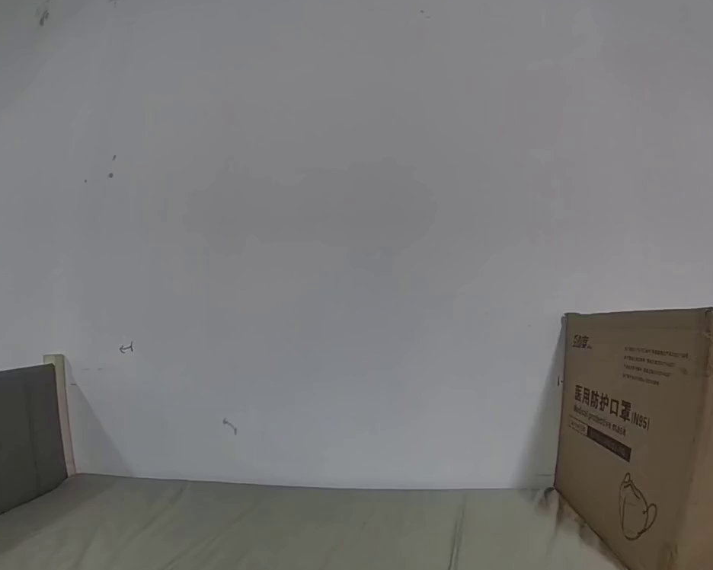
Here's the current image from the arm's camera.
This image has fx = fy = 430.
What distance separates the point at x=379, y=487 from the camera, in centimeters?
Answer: 108.9 cm
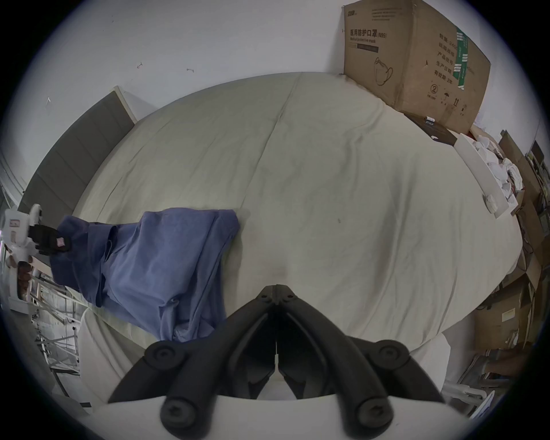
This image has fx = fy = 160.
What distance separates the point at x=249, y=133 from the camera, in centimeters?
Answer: 32.4 cm
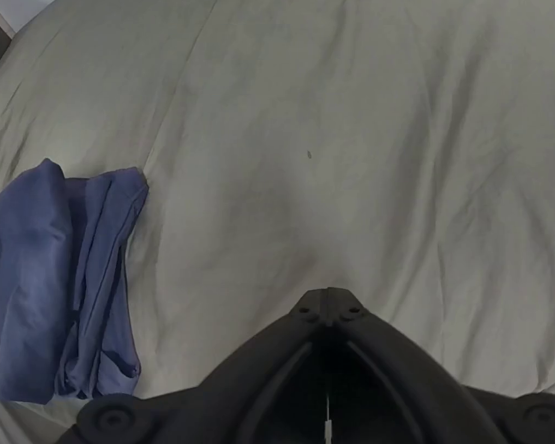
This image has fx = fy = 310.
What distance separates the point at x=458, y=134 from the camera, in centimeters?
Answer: 21.1 cm
